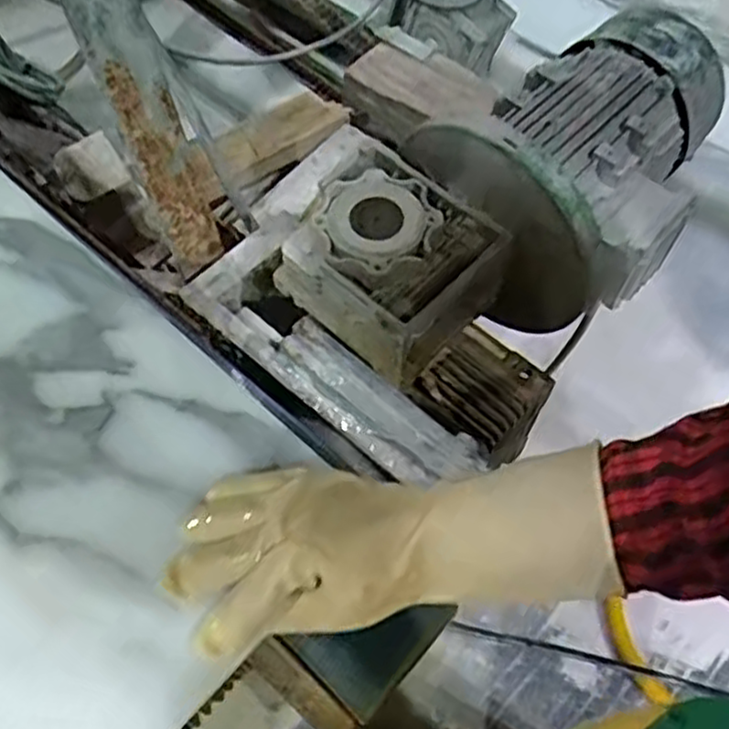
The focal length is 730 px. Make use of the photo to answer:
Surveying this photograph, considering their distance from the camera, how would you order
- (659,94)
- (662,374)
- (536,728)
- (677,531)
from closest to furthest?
(677,531)
(659,94)
(536,728)
(662,374)

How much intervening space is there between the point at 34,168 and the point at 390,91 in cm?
46.3

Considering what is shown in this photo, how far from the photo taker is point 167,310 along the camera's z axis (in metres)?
0.593

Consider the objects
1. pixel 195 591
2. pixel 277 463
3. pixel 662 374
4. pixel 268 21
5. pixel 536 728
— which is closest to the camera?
pixel 195 591

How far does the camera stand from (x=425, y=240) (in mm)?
539

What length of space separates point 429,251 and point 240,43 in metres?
1.252

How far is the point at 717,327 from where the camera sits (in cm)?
142.2

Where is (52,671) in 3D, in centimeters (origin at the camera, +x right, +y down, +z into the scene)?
(-19.8, 19.5, 47.1)

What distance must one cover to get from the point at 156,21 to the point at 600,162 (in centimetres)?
168.0

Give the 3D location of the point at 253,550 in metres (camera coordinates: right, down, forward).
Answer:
(-0.070, 0.118, 0.469)

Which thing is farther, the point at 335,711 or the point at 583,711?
the point at 583,711

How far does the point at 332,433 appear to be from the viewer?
593 mm

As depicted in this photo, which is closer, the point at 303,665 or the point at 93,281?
the point at 303,665

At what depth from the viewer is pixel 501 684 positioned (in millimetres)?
1150

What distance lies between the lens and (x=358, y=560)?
1.402 ft

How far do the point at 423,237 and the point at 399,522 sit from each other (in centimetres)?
21.3

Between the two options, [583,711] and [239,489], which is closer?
[239,489]

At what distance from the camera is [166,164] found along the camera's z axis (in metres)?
0.591

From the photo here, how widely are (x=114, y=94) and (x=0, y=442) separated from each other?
0.863 ft

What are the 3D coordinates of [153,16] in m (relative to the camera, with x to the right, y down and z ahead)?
(-0.543, -0.894, 1.872)

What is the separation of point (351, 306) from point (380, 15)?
1.107 metres

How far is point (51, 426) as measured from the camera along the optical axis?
54.1 centimetres

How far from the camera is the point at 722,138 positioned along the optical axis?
171.1 cm
